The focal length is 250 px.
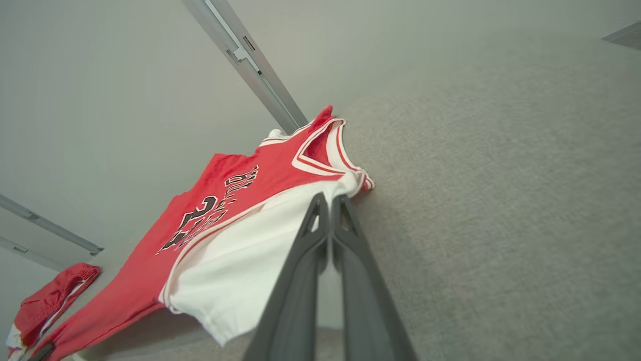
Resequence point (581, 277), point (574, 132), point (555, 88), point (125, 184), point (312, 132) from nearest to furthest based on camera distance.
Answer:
point (581, 277) → point (574, 132) → point (555, 88) → point (312, 132) → point (125, 184)

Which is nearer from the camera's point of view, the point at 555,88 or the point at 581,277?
the point at 581,277

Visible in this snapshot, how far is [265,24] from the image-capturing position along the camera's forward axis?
55.8cm

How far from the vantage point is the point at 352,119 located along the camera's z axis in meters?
0.35

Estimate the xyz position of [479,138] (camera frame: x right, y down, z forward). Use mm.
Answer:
(142, -36, 216)

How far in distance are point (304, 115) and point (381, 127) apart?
0.45 meters

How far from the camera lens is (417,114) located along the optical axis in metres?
0.28

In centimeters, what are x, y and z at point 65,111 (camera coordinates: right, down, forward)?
(-69.1, -18.5, 64.1)

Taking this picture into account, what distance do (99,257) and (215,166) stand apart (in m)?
0.34

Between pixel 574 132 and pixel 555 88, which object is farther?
pixel 555 88

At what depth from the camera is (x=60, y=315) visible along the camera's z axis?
419mm

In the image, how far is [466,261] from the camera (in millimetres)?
157

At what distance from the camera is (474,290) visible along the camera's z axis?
14.6cm

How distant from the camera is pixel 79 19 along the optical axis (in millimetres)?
517

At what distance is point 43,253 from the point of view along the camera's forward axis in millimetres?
864

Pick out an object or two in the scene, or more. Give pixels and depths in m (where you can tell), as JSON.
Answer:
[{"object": "metal rail", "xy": [250, 60], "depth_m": 0.603}, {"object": "garment", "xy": [235, 240]}]

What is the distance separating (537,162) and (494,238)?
7.2 centimetres

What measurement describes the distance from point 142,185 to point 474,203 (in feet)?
3.11
